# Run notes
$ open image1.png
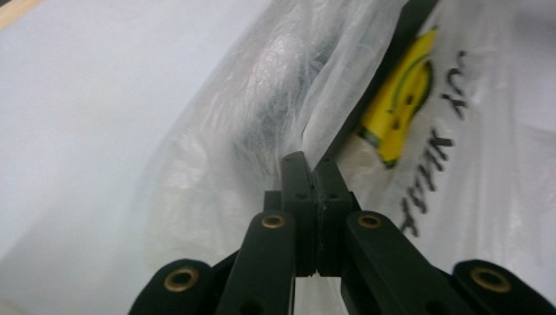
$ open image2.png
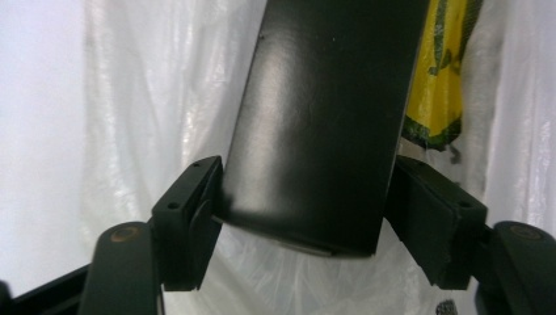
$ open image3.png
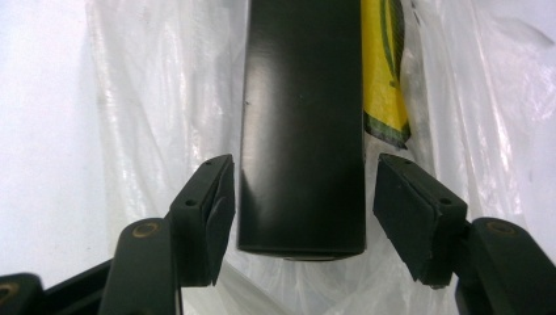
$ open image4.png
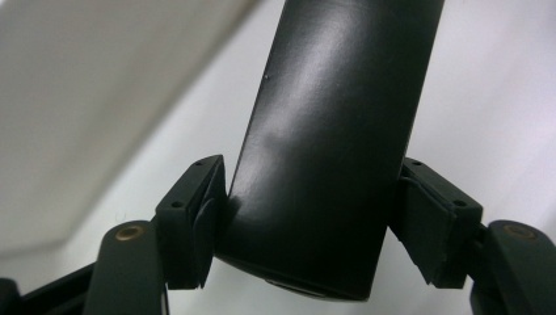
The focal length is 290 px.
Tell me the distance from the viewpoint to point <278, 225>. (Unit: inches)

Around 3.2 in.

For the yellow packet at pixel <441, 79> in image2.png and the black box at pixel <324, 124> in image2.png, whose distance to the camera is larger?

The yellow packet.

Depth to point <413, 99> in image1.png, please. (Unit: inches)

Around 7.2 in.

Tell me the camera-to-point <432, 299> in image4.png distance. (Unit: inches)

Around 5.2 in.

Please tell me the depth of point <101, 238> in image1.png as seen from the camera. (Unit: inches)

Around 7.1 in.

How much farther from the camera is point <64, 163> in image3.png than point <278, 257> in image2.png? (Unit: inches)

1.0 in.

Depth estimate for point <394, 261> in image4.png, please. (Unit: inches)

Around 5.3 in.

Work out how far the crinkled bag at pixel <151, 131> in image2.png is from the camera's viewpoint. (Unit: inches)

Around 5.8 in.

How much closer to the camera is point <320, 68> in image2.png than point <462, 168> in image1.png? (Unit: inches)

4.7 in.

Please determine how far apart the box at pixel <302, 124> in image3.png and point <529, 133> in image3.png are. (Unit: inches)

Around 6.5 in.

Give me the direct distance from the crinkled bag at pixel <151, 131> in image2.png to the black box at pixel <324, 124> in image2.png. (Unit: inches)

Around 4.1 in.

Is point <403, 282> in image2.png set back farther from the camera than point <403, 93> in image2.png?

Yes.

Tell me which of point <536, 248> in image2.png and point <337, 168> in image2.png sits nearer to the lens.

Point <536, 248> in image2.png.

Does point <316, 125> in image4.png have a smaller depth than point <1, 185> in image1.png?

Yes.

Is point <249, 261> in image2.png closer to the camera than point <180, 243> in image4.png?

No.

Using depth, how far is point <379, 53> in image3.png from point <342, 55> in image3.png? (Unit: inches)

Around 0.8 in.

